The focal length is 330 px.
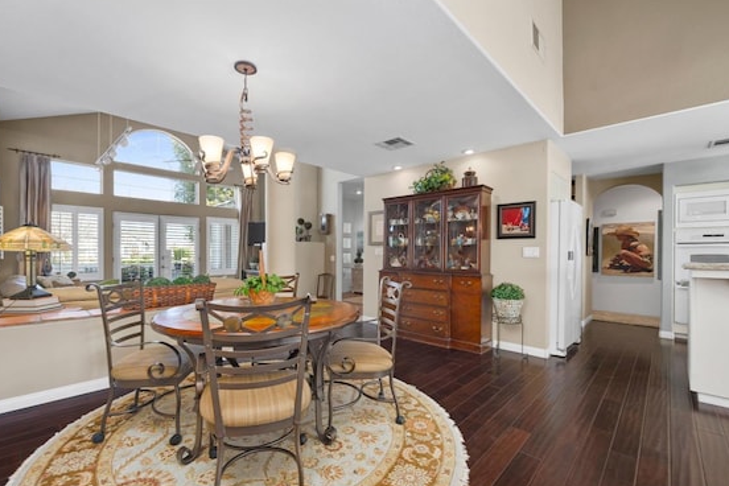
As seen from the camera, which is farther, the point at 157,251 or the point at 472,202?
the point at 157,251

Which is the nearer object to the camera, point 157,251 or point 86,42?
point 86,42

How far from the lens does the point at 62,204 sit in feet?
19.5

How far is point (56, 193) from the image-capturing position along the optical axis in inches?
232

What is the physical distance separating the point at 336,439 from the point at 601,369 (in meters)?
3.06

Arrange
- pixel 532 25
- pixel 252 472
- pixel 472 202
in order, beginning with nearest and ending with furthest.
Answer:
pixel 252 472 < pixel 532 25 < pixel 472 202

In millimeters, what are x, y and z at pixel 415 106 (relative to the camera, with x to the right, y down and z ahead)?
(445, -1231, 3070)

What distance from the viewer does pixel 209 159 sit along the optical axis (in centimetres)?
226

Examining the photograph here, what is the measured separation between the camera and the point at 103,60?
222 centimetres

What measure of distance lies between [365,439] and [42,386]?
2.56m

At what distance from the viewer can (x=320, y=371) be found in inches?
84.2

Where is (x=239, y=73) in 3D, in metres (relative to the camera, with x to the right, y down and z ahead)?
(-0.94, -1.25, 2.43)

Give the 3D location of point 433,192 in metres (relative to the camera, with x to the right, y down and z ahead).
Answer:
(0.91, -0.67, 4.51)

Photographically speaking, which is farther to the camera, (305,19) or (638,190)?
(638,190)

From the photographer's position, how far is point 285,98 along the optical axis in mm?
2856

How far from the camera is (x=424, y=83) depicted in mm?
2657

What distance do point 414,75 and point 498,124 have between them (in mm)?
1436

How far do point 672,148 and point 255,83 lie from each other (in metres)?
4.96

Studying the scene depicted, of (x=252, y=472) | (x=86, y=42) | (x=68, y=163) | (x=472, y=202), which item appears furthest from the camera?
(x=68, y=163)

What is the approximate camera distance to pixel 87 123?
6.30m

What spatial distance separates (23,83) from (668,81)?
18.4ft

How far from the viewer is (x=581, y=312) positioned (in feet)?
17.0

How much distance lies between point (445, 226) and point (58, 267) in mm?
7079
